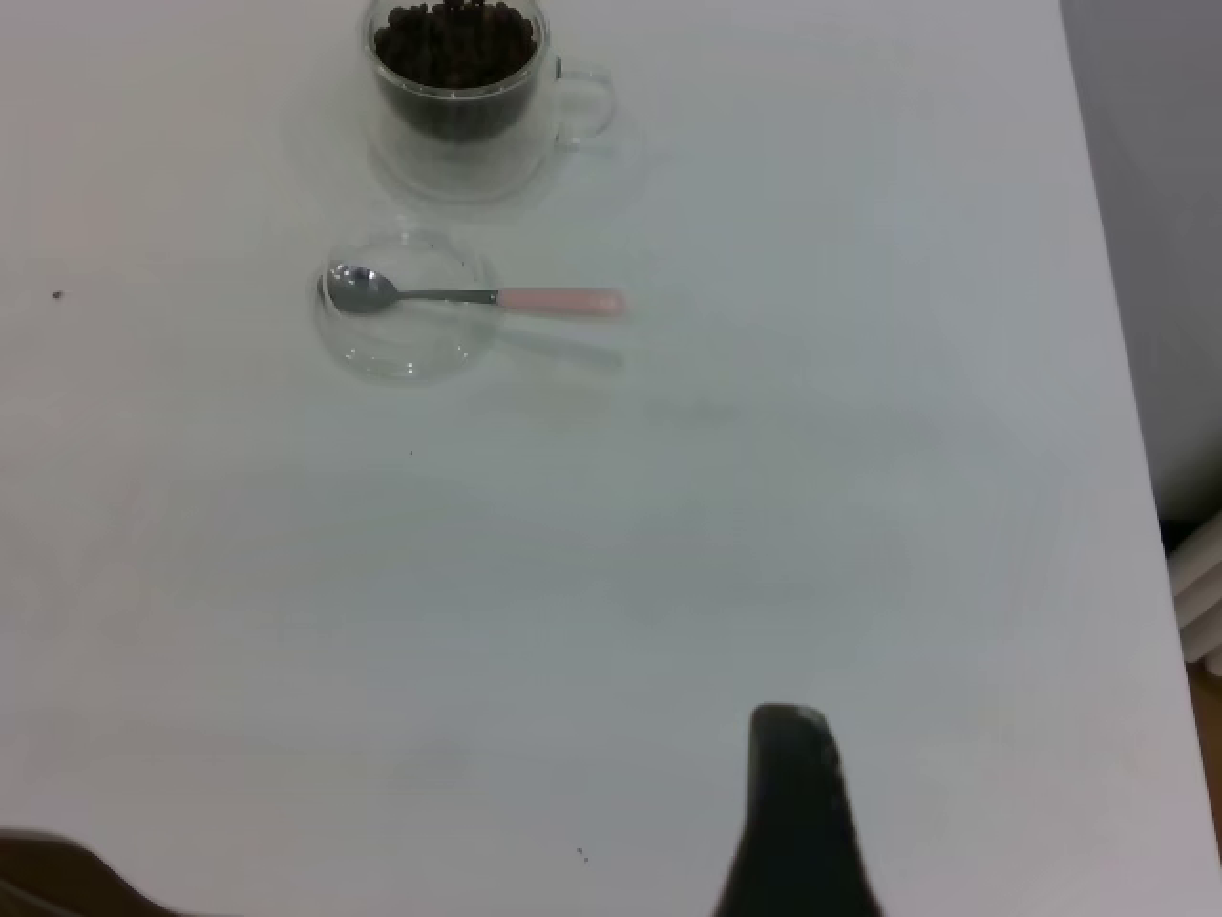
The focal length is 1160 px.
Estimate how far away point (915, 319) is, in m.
0.567
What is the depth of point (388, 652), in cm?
46.9
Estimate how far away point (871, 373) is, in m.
0.550
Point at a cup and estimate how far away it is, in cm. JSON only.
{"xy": [464, 144], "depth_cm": 57.3}
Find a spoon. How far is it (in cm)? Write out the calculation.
Location: (358, 291)
Endpoints: (319, 286), (619, 314)
Span in the image = sqrt((619 - 319)**2 + (314 - 286)**2) = 301 px
Actual span ~ 14.2 cm
Distance = focal length * actual span / span in the image = 1160 * 14.2 / 301 = 54.7 cm
